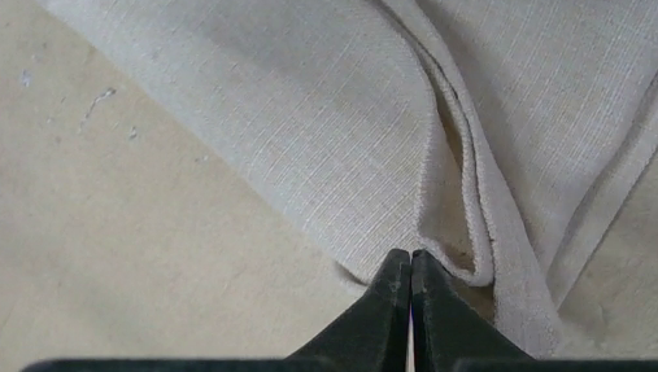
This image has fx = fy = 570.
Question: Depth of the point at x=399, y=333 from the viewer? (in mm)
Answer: ~91 millimetres

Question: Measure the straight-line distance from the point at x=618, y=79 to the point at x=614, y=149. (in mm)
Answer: ~18 millimetres

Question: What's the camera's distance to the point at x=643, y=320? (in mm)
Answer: ~145 millimetres

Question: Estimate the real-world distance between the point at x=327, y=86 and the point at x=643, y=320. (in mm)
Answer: ~118 millimetres

